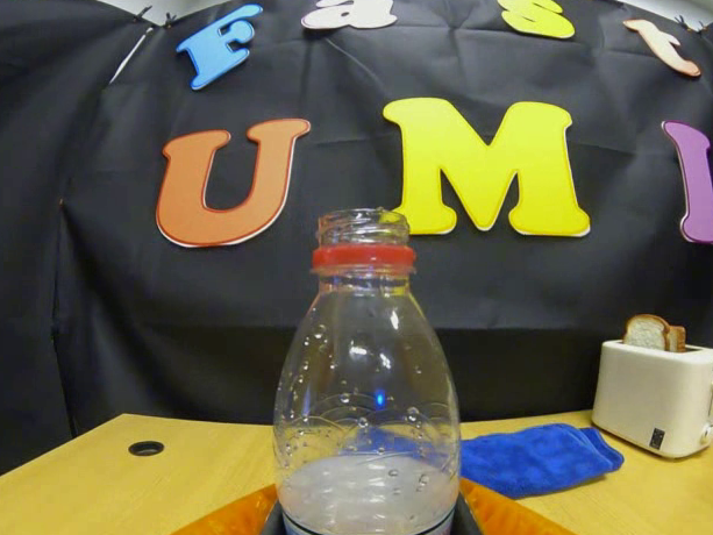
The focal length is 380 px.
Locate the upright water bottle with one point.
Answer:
(366, 455)

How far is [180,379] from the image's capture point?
0.523m

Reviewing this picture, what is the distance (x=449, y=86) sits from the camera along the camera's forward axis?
587 millimetres

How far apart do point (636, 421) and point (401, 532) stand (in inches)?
18.84

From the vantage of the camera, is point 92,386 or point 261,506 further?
point 92,386

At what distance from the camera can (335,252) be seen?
0.099m

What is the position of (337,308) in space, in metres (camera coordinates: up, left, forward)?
(-0.012, 0.005, 0.098)

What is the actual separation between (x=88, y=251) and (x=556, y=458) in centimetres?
81.8

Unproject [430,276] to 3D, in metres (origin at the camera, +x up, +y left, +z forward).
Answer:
(-0.012, -0.104, 0.511)

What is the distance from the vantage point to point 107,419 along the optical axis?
20.52 inches

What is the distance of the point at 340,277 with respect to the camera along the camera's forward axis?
0.326ft

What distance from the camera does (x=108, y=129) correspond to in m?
0.619

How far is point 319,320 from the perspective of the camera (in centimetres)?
10.0

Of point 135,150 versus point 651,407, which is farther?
point 135,150

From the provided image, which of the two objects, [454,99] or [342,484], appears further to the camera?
[454,99]

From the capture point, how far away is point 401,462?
8.3 cm

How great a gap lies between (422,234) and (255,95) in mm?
458

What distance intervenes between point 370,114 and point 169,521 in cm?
68.4
